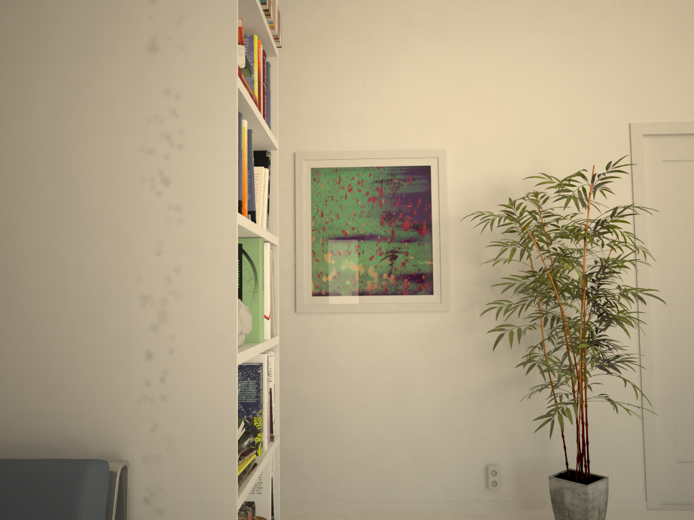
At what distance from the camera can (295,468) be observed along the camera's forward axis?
3.18 m

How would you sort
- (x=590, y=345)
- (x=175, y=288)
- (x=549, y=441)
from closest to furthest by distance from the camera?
1. (x=175, y=288)
2. (x=590, y=345)
3. (x=549, y=441)

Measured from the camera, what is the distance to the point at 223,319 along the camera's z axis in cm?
150

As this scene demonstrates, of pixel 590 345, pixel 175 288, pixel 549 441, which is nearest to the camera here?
pixel 175 288

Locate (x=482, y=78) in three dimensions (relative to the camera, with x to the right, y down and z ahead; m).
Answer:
(0.74, -0.97, 3.29)

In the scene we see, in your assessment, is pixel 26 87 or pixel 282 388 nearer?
pixel 26 87

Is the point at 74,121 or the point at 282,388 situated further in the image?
the point at 282,388

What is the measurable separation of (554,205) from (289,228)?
1.43 m

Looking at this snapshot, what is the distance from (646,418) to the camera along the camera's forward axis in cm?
313

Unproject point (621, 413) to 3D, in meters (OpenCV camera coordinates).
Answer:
(1.44, 0.83, 3.14)

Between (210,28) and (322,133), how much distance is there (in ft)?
5.80

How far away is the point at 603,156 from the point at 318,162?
154 centimetres

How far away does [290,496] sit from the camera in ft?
10.4

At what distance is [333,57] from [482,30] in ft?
2.72

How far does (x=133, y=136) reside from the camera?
154cm

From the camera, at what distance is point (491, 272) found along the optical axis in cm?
321

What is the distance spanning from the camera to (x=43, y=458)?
1489 mm

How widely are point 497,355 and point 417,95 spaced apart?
1471 mm

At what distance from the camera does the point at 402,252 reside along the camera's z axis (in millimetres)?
3224

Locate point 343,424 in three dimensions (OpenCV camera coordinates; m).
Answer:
(-0.02, 0.90, 3.19)

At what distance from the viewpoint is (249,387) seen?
190cm

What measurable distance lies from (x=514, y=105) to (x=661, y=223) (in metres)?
1.01

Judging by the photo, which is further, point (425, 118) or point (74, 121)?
point (425, 118)
